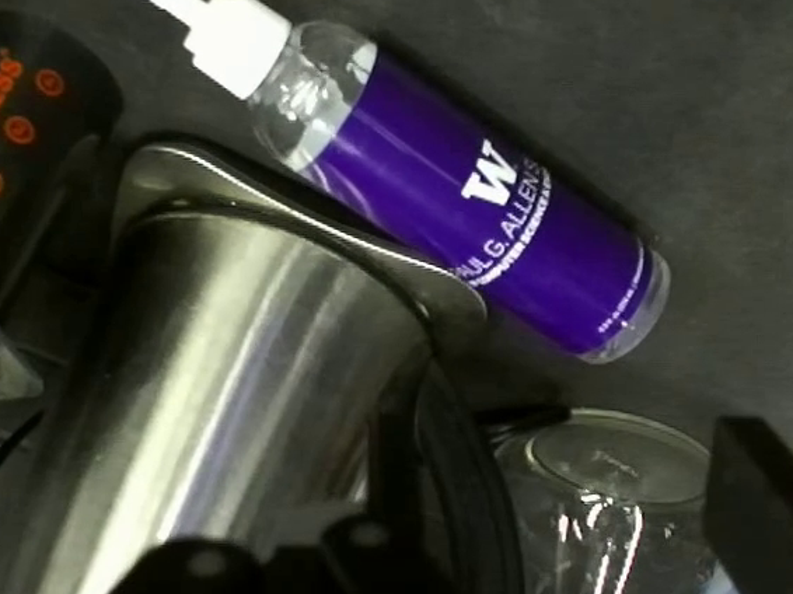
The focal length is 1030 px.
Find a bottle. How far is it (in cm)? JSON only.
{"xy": [360, 128], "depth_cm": 30.2}
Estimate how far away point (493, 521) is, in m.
0.38
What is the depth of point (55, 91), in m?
0.37
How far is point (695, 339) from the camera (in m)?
0.42
